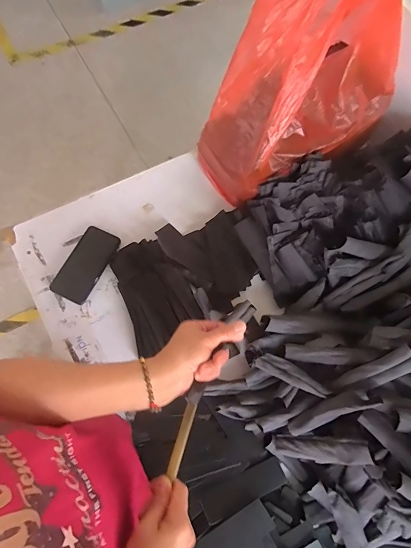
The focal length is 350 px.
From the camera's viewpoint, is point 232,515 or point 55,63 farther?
point 55,63

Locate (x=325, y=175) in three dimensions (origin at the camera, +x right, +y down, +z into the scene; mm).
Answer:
(235, -191, 710)

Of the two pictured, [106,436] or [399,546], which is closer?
[106,436]

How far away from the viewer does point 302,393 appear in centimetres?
60.7

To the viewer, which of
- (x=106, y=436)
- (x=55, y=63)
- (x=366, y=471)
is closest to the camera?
(x=106, y=436)

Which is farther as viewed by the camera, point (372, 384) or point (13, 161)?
point (13, 161)

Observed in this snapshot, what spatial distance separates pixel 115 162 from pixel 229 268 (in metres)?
1.382

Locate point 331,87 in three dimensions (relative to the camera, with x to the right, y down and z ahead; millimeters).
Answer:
(233, -345, 682)

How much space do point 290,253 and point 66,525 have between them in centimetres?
56.4

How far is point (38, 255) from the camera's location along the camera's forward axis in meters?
0.720

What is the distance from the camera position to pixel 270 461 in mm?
594

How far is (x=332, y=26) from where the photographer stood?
21.67 inches

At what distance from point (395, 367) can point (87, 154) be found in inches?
70.22

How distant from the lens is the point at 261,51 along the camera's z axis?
601 mm

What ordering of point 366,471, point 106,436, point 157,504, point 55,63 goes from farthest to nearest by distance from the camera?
point 55,63, point 366,471, point 106,436, point 157,504

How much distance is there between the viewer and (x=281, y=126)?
615 millimetres

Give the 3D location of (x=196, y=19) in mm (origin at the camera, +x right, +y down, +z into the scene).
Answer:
(-60, -1449, 2073)

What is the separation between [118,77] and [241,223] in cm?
166.8

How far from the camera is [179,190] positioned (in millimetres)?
815

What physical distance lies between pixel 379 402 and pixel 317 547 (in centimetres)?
24.9

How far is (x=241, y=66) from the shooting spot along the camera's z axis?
2.071ft

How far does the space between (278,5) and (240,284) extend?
0.461 metres

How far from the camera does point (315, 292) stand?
69.3 cm
